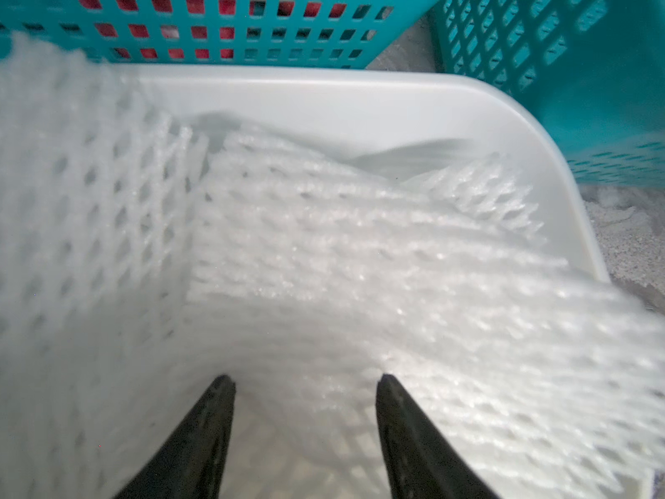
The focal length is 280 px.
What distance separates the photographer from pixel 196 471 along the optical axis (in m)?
0.068

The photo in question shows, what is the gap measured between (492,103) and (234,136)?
0.103 metres

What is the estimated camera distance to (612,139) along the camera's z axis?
129 mm

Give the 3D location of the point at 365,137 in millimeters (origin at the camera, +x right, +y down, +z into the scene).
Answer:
(14, -46, 120)

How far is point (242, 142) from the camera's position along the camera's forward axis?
0.098m

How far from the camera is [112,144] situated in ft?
0.237

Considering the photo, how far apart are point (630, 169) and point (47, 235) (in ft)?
0.932

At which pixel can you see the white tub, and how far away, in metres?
(390, 104), 0.109 metres

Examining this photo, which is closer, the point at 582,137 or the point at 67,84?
the point at 67,84

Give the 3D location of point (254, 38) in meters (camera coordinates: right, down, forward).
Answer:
(-0.033, -0.083, 0.111)

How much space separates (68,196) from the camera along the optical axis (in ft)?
0.225

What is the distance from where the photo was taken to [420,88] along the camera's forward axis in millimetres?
107

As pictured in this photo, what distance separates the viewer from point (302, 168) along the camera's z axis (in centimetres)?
9.9

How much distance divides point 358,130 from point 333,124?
1.2 centimetres

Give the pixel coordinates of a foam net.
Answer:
(347, 260)

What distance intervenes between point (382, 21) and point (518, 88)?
2.73 inches

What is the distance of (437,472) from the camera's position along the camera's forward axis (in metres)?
0.065

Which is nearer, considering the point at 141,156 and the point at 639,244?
the point at 141,156

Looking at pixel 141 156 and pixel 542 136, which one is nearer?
pixel 141 156
